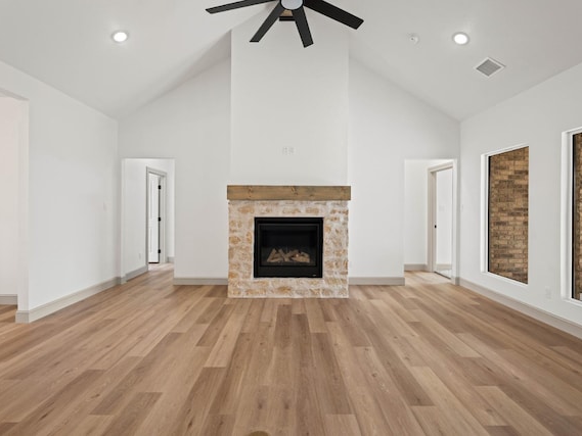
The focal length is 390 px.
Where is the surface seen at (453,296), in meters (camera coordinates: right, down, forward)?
(2.22, 1.07, 5.30)

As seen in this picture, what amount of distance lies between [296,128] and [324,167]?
26.7 inches

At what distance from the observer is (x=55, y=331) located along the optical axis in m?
3.69

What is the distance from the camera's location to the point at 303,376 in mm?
2683

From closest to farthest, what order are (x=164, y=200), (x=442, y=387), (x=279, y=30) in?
(x=442, y=387) → (x=279, y=30) → (x=164, y=200)

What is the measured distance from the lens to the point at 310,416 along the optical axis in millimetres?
2160

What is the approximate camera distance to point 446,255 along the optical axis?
755 cm

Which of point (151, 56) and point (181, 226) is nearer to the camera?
point (151, 56)

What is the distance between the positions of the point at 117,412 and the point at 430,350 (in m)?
2.35

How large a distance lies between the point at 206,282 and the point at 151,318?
1.88 meters

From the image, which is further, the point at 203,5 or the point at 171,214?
the point at 171,214

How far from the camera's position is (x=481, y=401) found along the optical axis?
2.33 m

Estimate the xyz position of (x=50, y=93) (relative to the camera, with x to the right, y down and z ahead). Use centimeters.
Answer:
(-268, -139, 434)

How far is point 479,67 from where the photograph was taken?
450 cm

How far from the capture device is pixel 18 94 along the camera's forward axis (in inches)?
150

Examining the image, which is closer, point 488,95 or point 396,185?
point 488,95

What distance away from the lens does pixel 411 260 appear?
25.2 feet

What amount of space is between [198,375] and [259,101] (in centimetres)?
379

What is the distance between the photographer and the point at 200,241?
6.07m

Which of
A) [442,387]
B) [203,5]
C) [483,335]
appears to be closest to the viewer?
[442,387]

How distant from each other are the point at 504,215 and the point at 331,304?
2.63 metres

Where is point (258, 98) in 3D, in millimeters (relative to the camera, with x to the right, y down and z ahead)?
(-449, -1646, 5348)

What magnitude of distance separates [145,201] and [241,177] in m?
2.70
